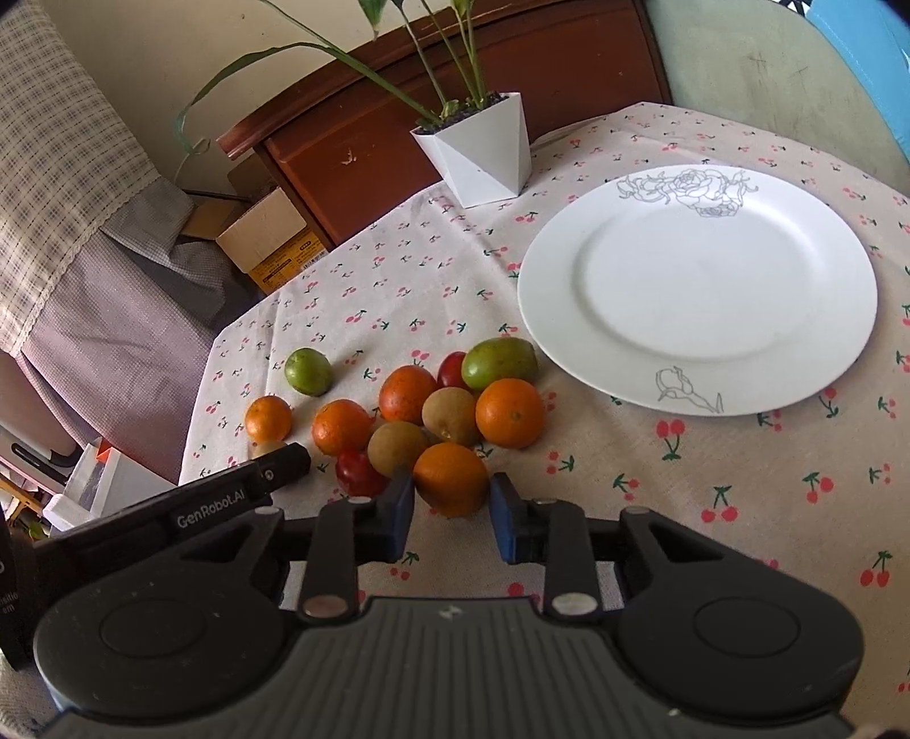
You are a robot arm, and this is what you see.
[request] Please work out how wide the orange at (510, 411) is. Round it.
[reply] About 3 cm, judging by the image.
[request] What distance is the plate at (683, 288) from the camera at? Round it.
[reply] Its depth is about 19 cm.
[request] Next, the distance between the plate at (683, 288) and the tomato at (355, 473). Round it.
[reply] 19 cm
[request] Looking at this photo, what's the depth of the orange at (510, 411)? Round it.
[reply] Depth: 17 cm.
